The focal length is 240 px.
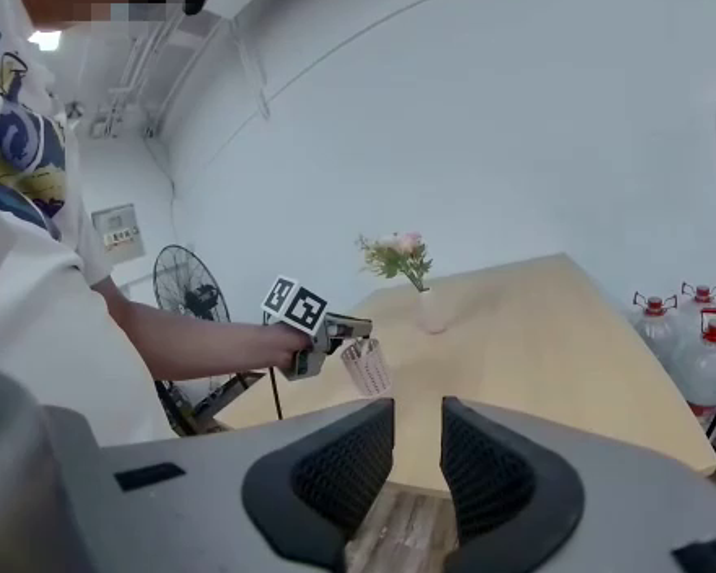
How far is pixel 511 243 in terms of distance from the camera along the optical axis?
937 millimetres

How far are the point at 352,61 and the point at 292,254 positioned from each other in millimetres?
1231

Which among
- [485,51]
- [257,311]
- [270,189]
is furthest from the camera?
[257,311]

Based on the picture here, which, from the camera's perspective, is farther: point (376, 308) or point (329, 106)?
point (329, 106)

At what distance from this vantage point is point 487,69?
73.3cm

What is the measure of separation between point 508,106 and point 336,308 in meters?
1.479

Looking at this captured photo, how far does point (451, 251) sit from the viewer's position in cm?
110.7

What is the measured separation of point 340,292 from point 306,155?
2.806ft

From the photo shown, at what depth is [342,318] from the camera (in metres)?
0.456

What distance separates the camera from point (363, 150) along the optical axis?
46.30 inches

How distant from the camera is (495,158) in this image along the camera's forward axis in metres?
0.856

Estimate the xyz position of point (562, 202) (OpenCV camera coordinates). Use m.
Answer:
(0.828, -0.353, 0.759)

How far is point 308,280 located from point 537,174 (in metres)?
1.475

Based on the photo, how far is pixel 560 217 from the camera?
0.782 meters

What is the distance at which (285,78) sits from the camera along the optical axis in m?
1.292

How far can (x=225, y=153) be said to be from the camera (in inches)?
70.83

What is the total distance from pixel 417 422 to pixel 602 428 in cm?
28.3

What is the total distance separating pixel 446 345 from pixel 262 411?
1.628 ft

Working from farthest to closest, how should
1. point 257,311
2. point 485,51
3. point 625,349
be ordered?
point 257,311, point 485,51, point 625,349

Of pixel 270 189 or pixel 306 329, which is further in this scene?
pixel 270 189

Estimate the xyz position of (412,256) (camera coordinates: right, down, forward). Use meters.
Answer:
(0.136, -0.076, 0.607)

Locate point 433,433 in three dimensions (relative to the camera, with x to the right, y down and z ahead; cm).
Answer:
(10.8, 23.3, 34.1)

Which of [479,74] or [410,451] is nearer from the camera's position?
[410,451]
